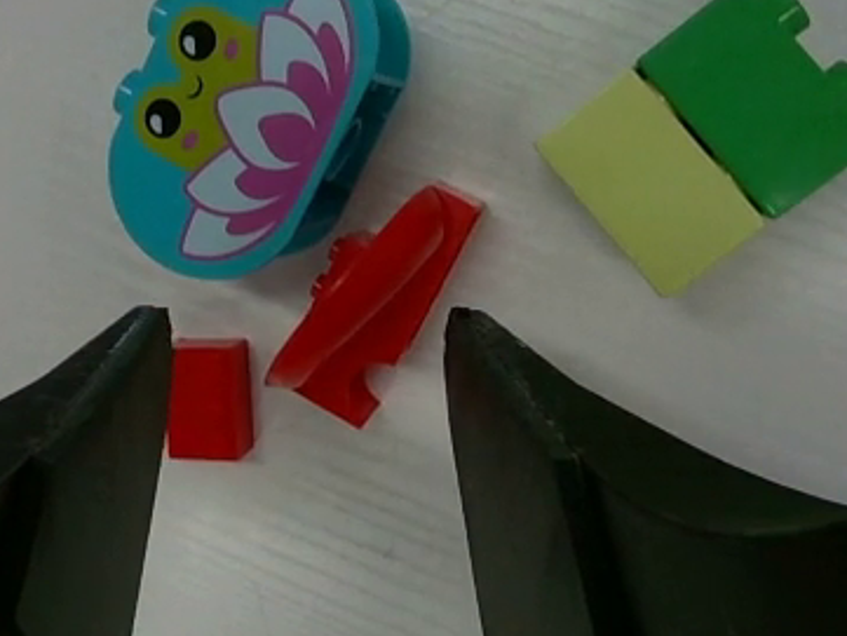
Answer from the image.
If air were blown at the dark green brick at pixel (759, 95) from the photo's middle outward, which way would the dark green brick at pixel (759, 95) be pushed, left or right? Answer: right
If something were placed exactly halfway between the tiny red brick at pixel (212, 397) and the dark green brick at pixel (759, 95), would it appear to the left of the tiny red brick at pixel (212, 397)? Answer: no
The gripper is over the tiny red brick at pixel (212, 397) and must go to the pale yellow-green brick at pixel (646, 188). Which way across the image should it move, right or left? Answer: right
